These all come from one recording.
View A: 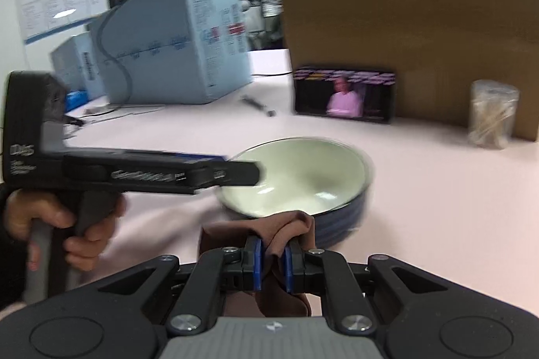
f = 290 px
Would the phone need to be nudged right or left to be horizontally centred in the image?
Left

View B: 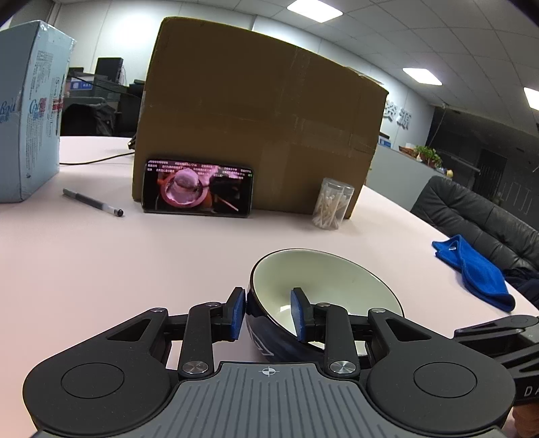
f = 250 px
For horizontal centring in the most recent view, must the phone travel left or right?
Right

